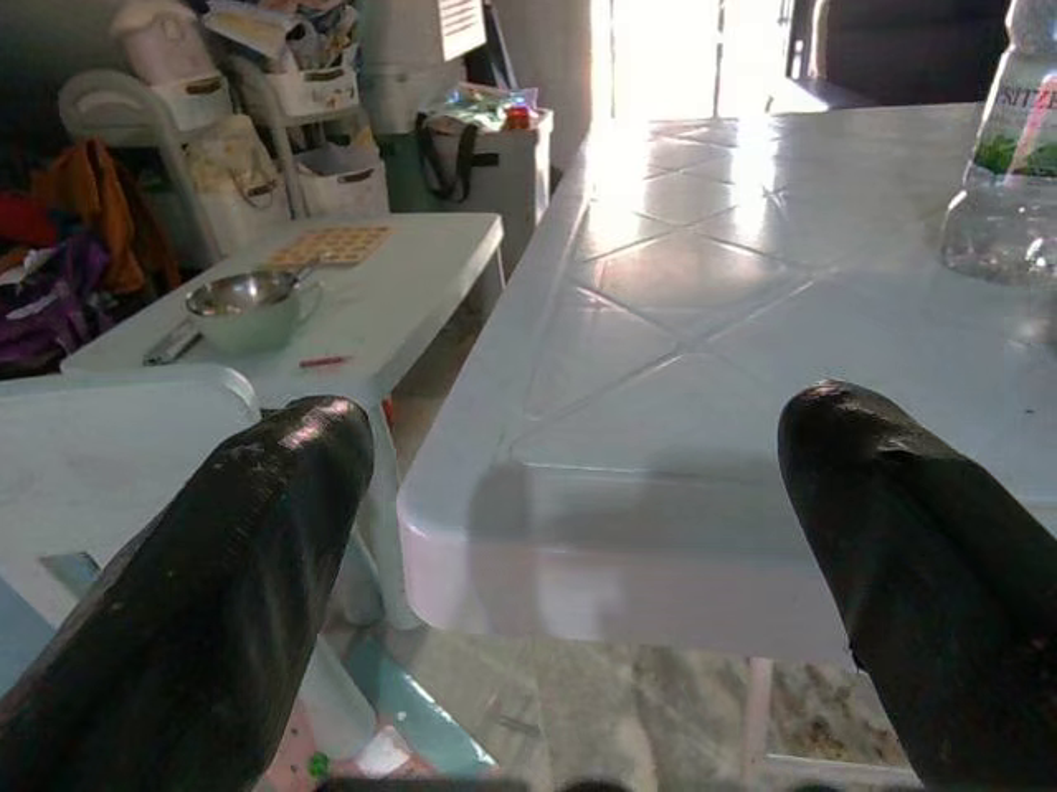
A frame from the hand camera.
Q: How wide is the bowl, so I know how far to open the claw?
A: 13.6 centimeters.
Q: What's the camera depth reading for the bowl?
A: 83.2 centimeters.
